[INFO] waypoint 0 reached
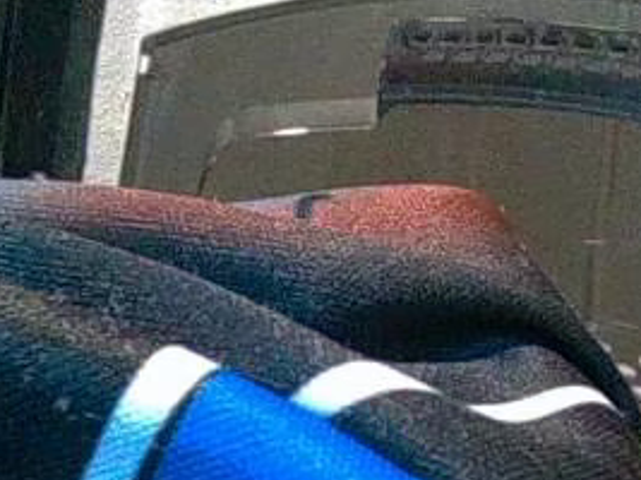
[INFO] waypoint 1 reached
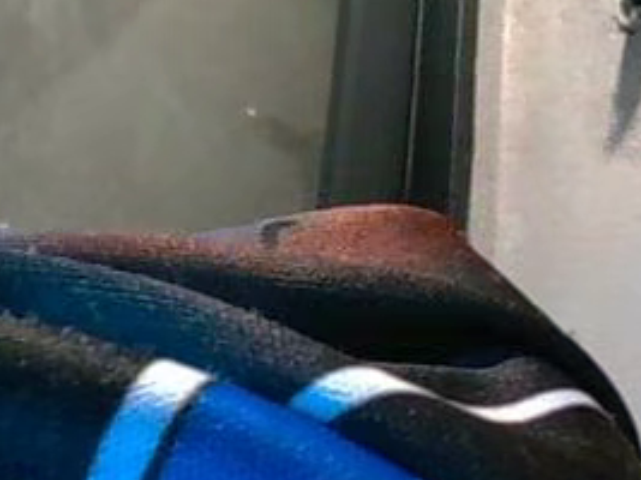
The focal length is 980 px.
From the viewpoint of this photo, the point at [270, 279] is 8.8 cm away.
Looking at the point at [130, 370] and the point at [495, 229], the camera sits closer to the point at [130, 370].
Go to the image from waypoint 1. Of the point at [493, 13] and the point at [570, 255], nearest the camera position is the point at [570, 255].
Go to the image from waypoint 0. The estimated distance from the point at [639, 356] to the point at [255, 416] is 31.2 cm.
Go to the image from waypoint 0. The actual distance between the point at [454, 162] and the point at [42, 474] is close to 33.7 cm.
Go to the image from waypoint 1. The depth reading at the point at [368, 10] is 83.2 cm.
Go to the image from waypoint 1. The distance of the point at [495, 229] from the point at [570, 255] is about 8.3 cm.
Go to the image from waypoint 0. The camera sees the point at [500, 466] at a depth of 6.3 cm.
